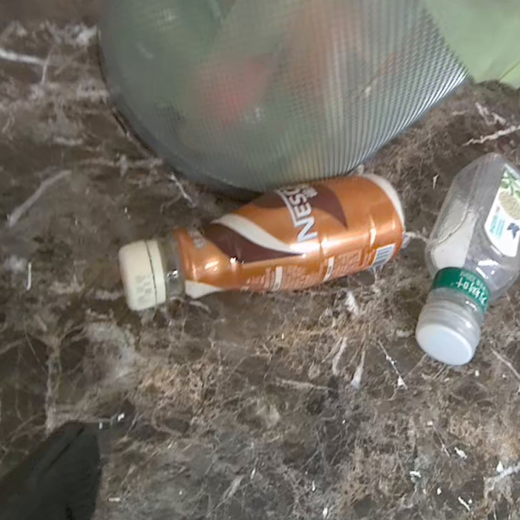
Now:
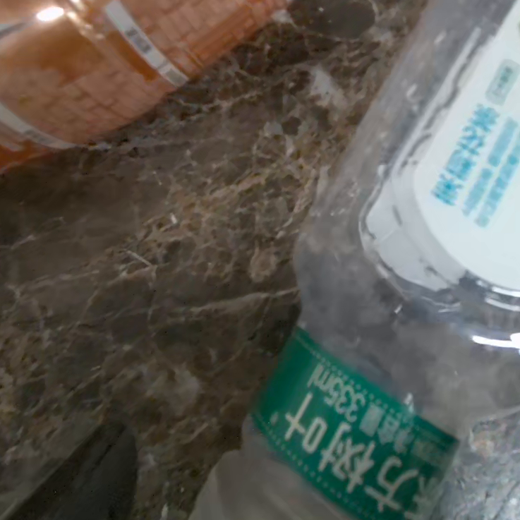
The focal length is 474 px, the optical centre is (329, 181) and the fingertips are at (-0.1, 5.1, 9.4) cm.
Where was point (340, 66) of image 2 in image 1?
[358, 296]
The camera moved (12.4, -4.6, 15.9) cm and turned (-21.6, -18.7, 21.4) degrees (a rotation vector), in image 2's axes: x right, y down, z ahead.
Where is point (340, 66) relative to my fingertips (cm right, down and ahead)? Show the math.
In image 1: (358, 296)
Lens distortion: small
Corrected for the turn = (358, 296) rotated by (21.6, 18.7, -21.4) degrees = (529, 68)
Disparity in x = 529 − 340 = 189 px
Pixels from centre = 529 − 329 = 200 px
Depth = (focal length × move right − pixels from centre × move ahead) ÷ disparity = (474 × 12.4 − 200 × 15.9) ÷ 189 = (5877.6 − 3180) ÷ 189 = 2697.6 ÷ 189 = 14.3 cm
Right of the camera ≈ 0.3 cm
Down from the camera ≈ -3.3 cm
From the fingertips = (right, down, depth) − fingertips = (0.3, -3.3, 14.3) − (-0.1, 5.1, 9.4) = (0.4, -8.4, 4.9) cm
Between the fingers? no
